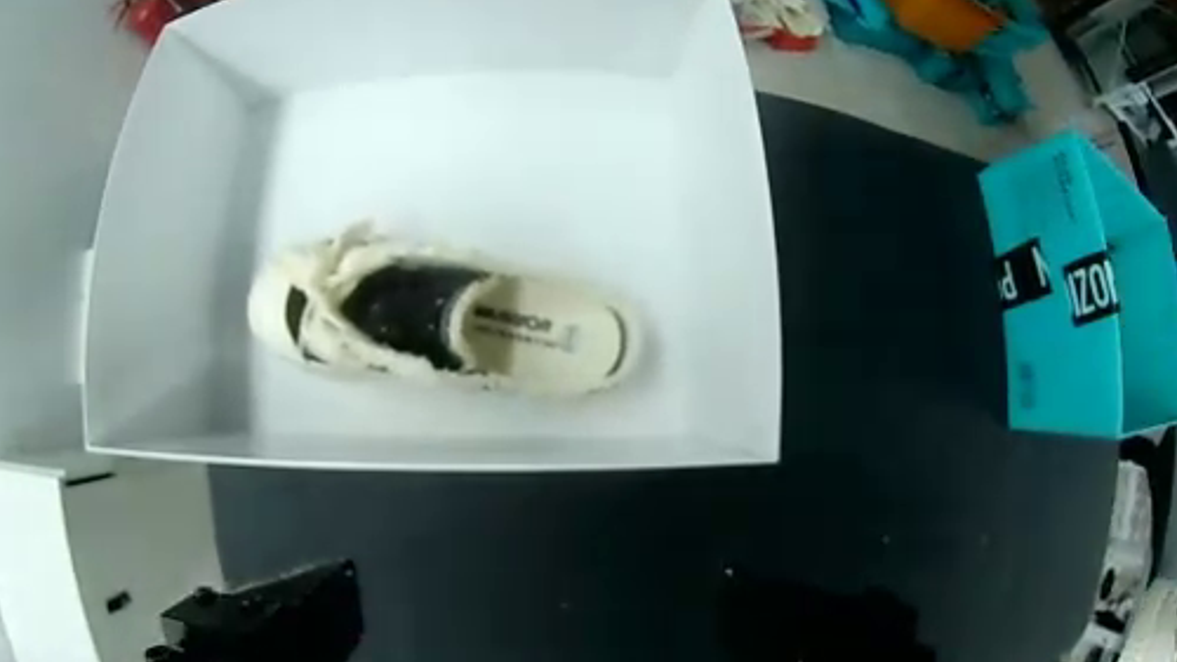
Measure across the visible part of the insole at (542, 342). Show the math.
Actual span ≈ 6.3 cm
Opposite edges: (532, 381), (558, 286)
Apparent span = √((558 − 532)² + (381 − 286)²) = 98 px
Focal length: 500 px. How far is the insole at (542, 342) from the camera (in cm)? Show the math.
Depth = focal length × actual span / apparent span = 500 × 6.3 / 98 = 32.1 cm
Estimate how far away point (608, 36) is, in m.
0.292
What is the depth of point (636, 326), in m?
0.309
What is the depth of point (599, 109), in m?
0.339
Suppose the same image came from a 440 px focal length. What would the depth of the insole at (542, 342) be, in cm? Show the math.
Depth = focal length × actual span / apparent span = 440 × 6.3 / 98 = 28.3 cm
